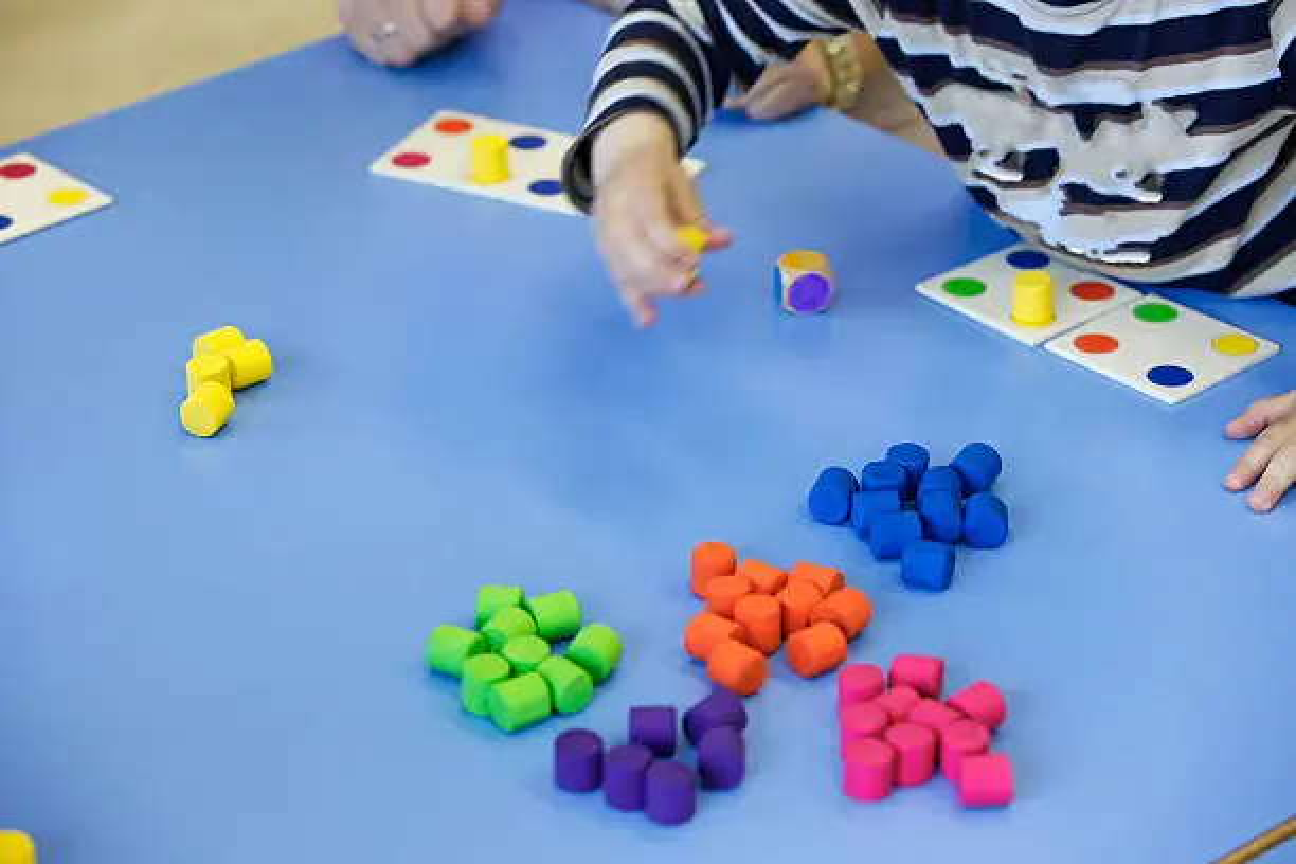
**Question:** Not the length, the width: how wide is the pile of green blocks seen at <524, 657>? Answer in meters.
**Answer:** About 0.09 m.

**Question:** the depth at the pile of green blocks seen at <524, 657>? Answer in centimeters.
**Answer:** It's about 140 cm away.

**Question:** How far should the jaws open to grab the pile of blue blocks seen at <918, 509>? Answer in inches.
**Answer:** It's about 4 in across.

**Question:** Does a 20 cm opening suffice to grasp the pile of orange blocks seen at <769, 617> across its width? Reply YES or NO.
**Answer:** YES

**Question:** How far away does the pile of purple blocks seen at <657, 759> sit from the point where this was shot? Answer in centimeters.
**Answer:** 136 cm.

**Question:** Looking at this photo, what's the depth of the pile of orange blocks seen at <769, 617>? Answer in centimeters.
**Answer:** Depth: 142 cm.

